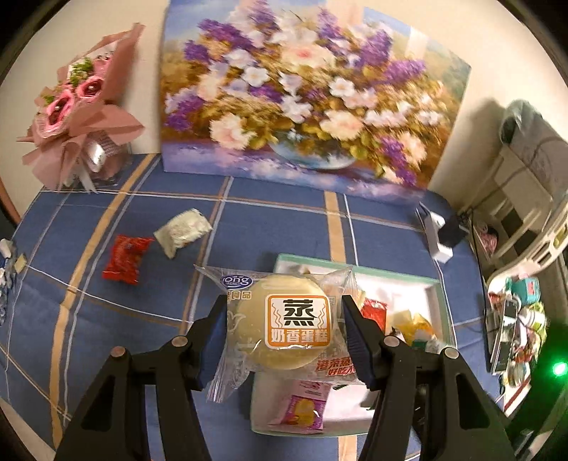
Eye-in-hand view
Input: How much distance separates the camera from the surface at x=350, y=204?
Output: 43 centimeters.
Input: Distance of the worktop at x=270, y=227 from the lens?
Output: 37 centimeters.
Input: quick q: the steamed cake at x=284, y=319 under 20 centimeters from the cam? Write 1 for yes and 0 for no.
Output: 1
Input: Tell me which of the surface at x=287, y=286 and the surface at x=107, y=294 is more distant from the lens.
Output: The surface at x=107, y=294.
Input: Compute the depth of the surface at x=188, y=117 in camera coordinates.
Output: 34 centimeters.
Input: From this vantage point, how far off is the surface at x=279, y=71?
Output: 28 centimeters.
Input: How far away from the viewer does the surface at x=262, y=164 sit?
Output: 41 centimeters.
